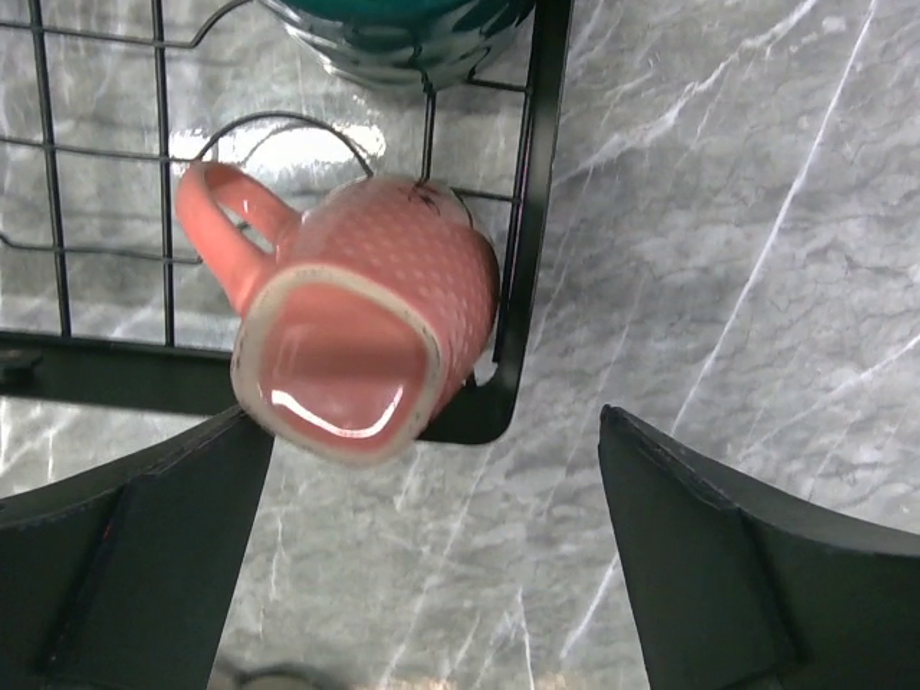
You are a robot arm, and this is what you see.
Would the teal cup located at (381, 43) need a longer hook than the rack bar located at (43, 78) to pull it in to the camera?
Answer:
no
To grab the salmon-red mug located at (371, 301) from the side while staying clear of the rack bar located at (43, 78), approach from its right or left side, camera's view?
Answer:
right
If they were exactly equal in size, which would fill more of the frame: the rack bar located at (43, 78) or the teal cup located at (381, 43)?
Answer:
the teal cup
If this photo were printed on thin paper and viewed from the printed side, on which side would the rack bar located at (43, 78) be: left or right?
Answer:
left
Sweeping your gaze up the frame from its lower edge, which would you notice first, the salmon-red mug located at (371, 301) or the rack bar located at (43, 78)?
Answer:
the salmon-red mug
